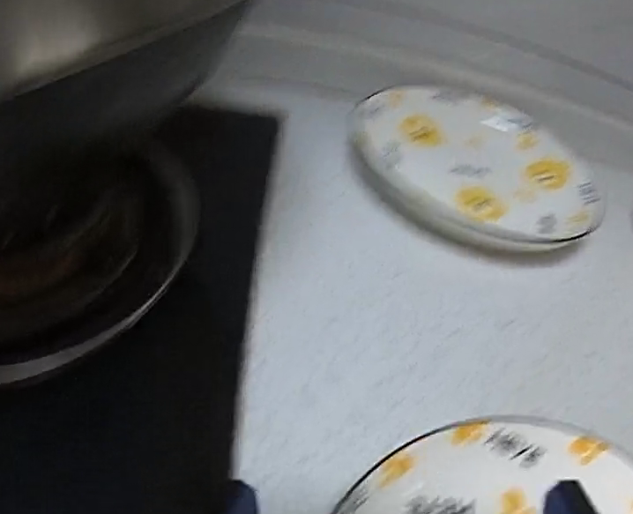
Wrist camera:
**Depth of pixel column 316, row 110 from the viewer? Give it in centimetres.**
About 44.3 cm.

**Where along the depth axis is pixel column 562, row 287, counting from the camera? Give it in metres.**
About 0.338 m.

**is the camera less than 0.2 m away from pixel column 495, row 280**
No.

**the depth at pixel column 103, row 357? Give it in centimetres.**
About 24.0 cm.

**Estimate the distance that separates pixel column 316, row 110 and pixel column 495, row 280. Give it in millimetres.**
About 211 mm.

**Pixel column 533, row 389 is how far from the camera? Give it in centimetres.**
About 27.1 cm.

